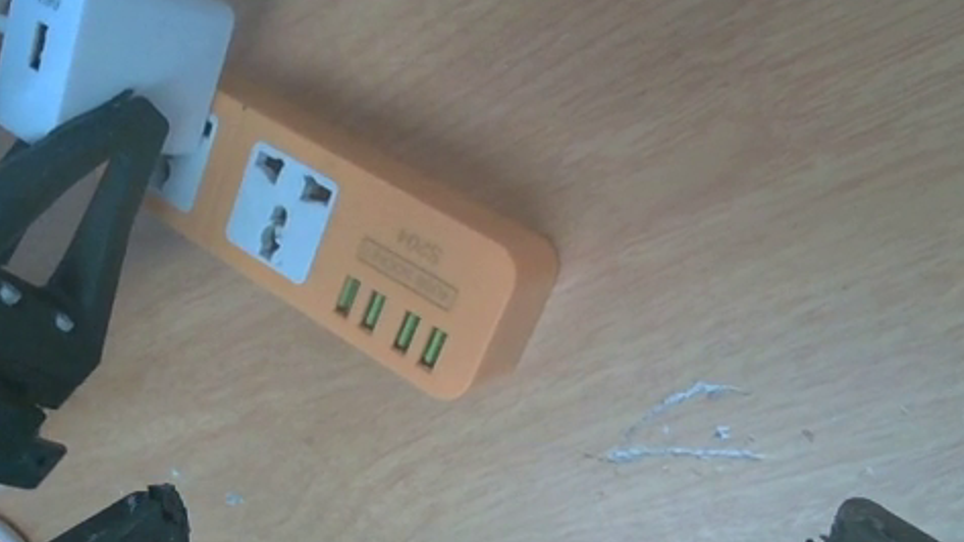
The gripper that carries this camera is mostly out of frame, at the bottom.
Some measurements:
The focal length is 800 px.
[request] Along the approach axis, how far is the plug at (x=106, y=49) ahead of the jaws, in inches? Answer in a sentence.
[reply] The forward distance from the fingertips along the tool axis to the plug at (x=106, y=49) is 5.5 inches.
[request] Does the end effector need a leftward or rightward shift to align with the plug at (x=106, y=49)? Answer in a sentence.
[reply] Measured against the claw, the plug at (x=106, y=49) lies left.
